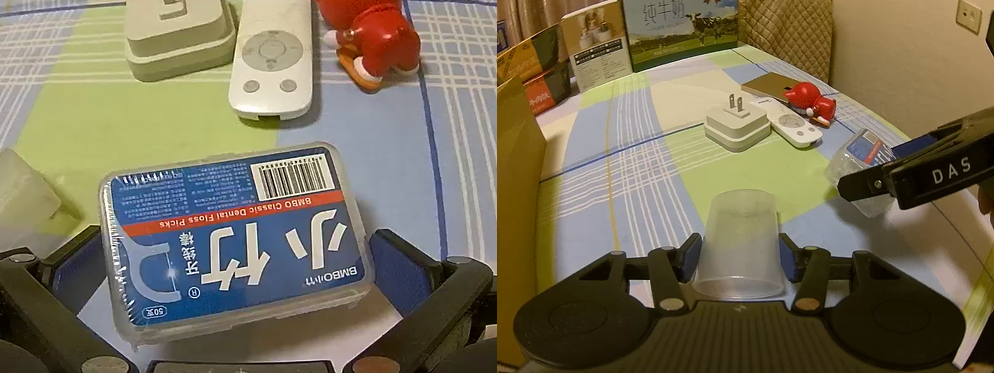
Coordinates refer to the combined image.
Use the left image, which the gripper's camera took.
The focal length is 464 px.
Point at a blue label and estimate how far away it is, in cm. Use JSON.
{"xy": [235, 241], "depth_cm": 12.4}
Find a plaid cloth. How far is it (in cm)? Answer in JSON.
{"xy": [489, 129], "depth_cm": 20.7}
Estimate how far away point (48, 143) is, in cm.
24.0
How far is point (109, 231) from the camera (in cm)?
12.1
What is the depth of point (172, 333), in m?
0.113
